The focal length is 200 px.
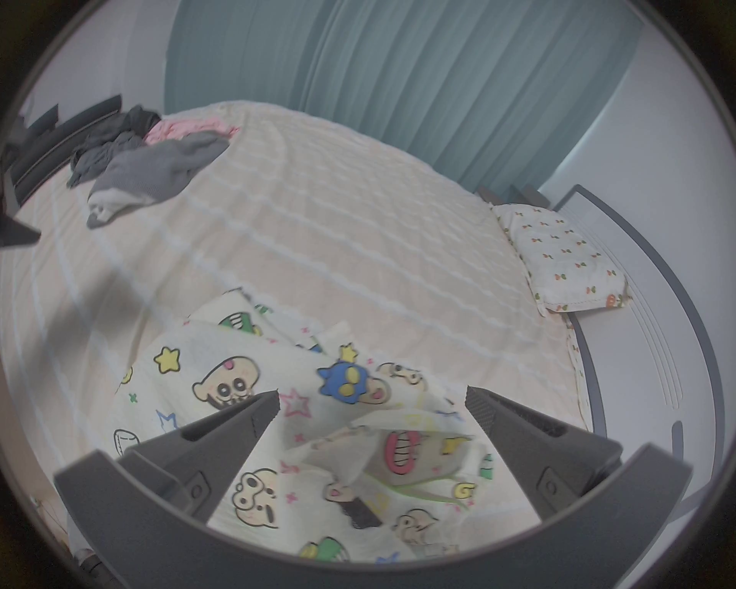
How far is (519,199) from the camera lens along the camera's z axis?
3.453ft

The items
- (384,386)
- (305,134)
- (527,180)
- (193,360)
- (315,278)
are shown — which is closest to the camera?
(193,360)

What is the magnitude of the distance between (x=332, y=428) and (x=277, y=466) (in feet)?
0.159

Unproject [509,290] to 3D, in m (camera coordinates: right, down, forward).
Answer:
(0.363, -0.014, 0.444)

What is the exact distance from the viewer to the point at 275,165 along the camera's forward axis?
0.373m

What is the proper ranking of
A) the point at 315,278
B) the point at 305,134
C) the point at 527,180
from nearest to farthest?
the point at 315,278
the point at 305,134
the point at 527,180

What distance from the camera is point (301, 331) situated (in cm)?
19.2

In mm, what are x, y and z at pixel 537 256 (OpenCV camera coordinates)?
(602, -140, 566)

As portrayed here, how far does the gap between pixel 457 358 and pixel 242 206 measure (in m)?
0.397

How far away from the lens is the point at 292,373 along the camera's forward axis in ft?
0.470

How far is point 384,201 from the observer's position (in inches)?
17.54

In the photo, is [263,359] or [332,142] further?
[332,142]

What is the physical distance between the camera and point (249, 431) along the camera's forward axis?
63 millimetres

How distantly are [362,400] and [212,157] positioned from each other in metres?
0.547

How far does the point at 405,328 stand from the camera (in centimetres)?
25.4

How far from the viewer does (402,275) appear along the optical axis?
31.1 cm

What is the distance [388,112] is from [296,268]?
4.343 ft

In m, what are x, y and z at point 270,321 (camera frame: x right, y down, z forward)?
(-0.095, 0.025, 0.182)

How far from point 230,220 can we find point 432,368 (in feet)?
1.128

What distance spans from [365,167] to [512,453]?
2.247ft

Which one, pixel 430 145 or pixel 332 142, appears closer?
pixel 332 142

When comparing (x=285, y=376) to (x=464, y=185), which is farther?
(x=464, y=185)

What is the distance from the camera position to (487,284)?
41.0 centimetres
